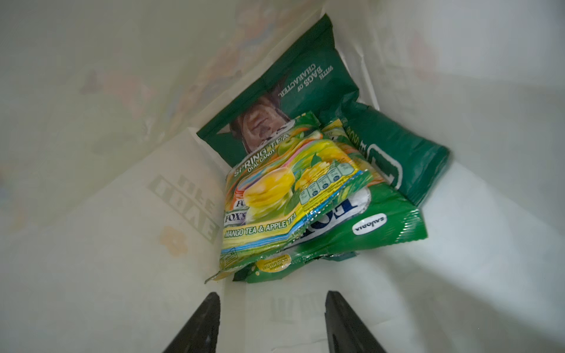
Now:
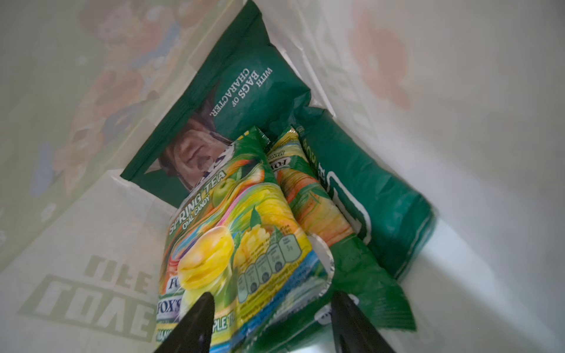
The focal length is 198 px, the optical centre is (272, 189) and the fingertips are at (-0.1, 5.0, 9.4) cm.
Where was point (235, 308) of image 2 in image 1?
[296, 210]
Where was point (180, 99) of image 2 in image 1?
[256, 81]
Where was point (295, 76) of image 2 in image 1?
[348, 77]
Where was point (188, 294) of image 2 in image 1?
[252, 209]
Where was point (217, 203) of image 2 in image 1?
[282, 153]
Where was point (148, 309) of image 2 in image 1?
[211, 224]
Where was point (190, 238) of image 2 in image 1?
[254, 176]
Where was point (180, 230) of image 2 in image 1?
[245, 172]
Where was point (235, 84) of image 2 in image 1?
[303, 74]
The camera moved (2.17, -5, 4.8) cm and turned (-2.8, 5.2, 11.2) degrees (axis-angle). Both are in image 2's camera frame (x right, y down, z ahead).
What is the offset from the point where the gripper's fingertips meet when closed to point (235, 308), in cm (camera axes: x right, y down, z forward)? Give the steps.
In image 1: (296, 210)
Lens distortion: small
Without the rotation = (296, 210) rotated by (2.8, -5.2, -11.2) degrees = (281, 197)
Parallax in y = 197 - 308 = -111 px
Pixels from centre = 197 - 189 = 8 px
Depth = (focal length * move down - pixels from centre * move ahead) / parallax = (198 * (-5) - 8 * 4.8) / (-111) = (-990 - 38.4) / (-111) = -1028.4 / (-111) = 9.3 cm
Right of the camera ~ -1.7 cm
Down from the camera ~ 5.2 cm
Offset = (right, down, depth) - fingertips = (-1.7, 5.2, 9.3) - (-0.1, 5.0, 9.4) = (-1.6, 0.2, -0.1) cm
Between the fingers? yes
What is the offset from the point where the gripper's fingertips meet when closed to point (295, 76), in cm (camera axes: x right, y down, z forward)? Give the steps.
In image 1: (348, 77)
Lens distortion: small, but non-square pixels can throw off triangulation
Estimated depth ~ 18.1 cm
Right of the camera ~ 2.0 cm
Down from the camera ~ -9.6 cm
Offset = (right, down, depth) - fingertips = (2.0, -9.6, 18.1) - (-0.1, 5.0, 9.4) = (2.1, -14.6, 8.7) cm
Between the fingers? no
